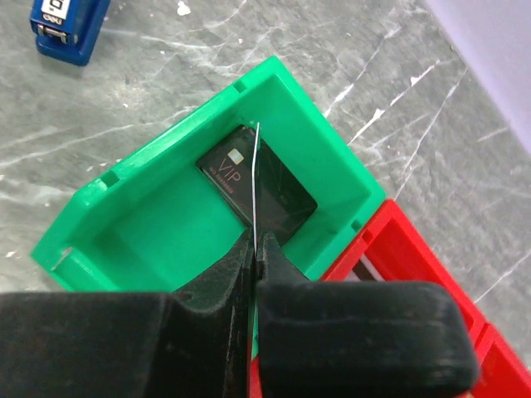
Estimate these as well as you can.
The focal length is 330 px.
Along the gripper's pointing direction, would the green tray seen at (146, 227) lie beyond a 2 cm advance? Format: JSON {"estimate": true}
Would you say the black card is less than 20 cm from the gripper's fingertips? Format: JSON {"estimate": true}
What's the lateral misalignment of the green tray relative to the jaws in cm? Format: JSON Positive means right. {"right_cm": -8.7}
